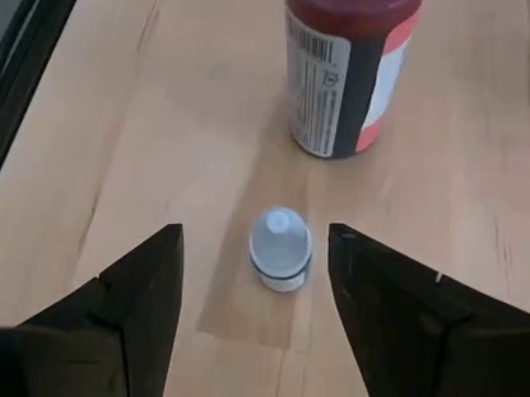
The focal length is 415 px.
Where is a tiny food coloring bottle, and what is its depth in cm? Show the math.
Position in the image: (281, 247)
Opposite edges: (248, 249), (311, 249)
Apparent size = 311 - 248 = 63 px
Actual size ~ 1.7 cm
Depth = focal length * actual size / apparent size = 415 * 1.7 / 63 = 11.2 cm
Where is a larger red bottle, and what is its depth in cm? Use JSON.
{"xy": [354, 48], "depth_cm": 10.3}
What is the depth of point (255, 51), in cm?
19.1
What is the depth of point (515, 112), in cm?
15.7
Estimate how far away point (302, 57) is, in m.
0.115
